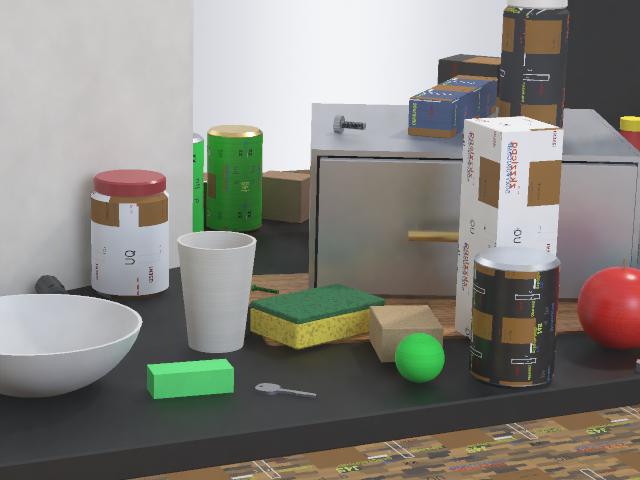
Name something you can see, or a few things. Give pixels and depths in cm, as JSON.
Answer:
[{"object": "jar", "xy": [130, 234], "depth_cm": 158.8}, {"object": "can", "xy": [514, 317], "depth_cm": 134.8}]

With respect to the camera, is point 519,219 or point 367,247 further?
point 367,247

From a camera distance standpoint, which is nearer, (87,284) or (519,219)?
(519,219)

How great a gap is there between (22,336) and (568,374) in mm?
485

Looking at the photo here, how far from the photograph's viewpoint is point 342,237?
1599 millimetres

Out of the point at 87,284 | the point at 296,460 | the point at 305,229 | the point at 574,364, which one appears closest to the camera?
the point at 574,364

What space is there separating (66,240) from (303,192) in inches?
16.09

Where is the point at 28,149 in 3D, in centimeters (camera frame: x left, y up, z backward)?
(28.7, 8.9, -157.3)

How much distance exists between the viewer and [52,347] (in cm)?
141.1

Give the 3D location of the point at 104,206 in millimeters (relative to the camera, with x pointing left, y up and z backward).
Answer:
(214, 33, -1587)

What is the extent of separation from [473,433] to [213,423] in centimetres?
242.8

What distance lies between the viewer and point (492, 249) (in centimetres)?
139.2

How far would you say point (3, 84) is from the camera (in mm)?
1538

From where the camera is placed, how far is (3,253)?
5.166ft

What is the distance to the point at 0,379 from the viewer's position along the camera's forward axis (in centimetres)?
127.8

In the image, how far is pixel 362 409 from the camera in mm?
1309

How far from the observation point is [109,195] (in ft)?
5.21

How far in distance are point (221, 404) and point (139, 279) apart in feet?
1.05
